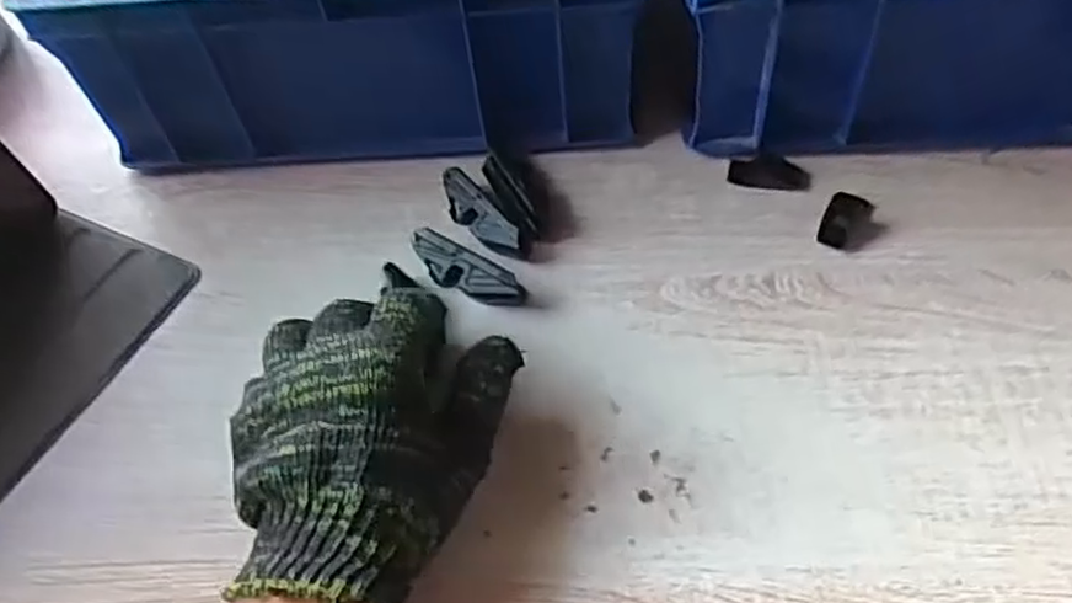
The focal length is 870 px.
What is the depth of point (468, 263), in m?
0.47
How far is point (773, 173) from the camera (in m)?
0.51
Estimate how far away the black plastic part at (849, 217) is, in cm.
47.5
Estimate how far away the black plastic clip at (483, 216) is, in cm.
49.8
